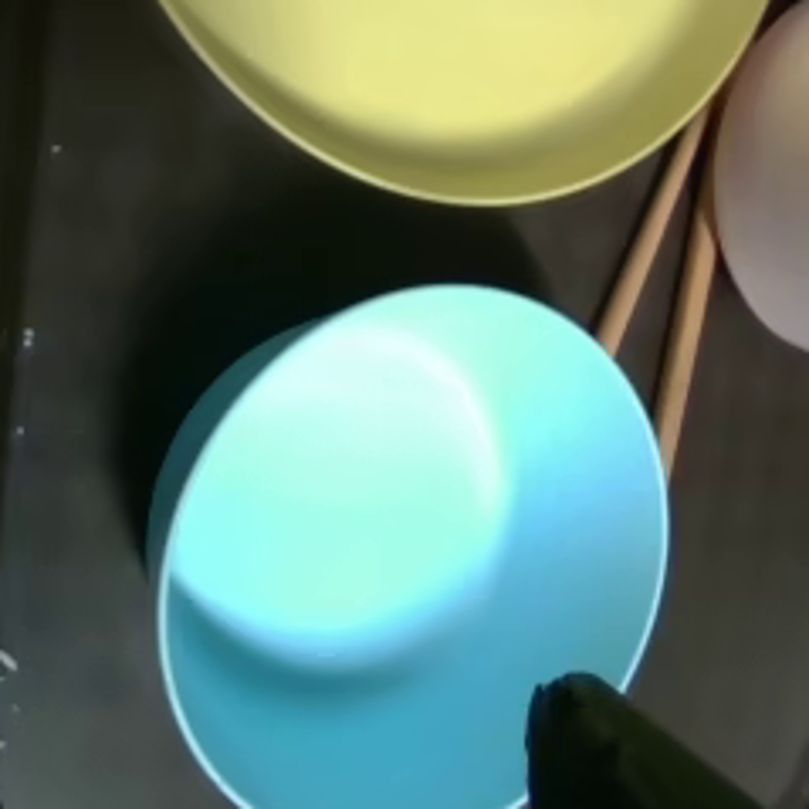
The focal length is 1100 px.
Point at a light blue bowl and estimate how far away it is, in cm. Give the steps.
Location: (407, 526)
Edges: (159, 592), (665, 549)
Span in the image = sqrt((665 - 159)^2 + (592 - 549)^2) = 508 px
Real span: about 11.4 cm
Distance = focal length * real span / span in the image = 1100 * 11.4 / 508 = 24.7 cm
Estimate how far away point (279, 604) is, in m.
0.259
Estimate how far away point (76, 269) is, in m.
0.236
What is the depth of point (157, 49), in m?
0.237
